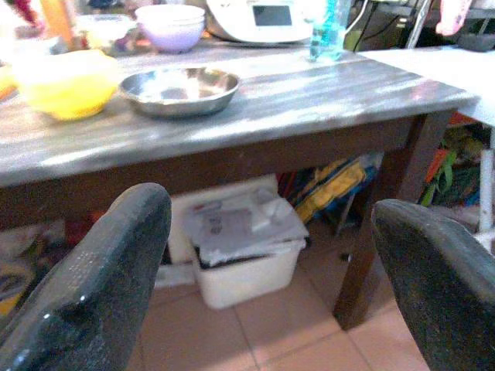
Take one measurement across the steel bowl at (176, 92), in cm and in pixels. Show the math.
Actual size ≈ 13.3 cm
Endpoints: (123, 95), (235, 90)
Apparent size = √((235 - 123)² + (95 - 90)²) = 112 px
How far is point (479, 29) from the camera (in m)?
0.910
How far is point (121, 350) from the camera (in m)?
0.068
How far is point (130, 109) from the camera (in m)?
0.401
